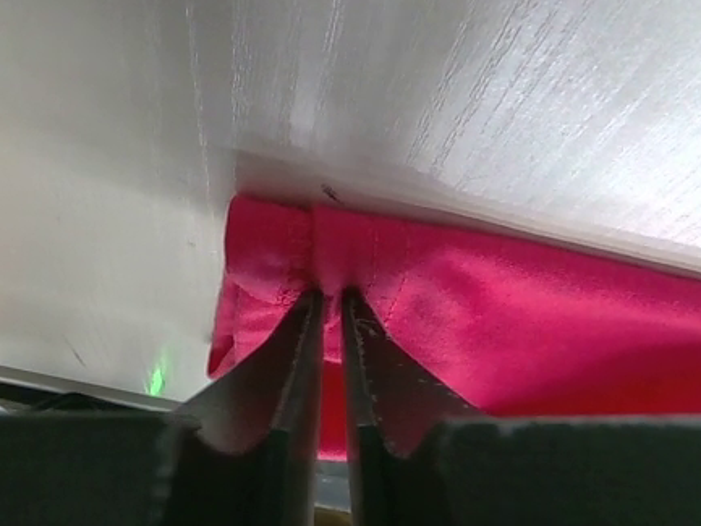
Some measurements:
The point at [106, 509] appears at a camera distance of 3 cm.
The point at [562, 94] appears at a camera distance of 9 cm.
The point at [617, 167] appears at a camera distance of 10 cm.
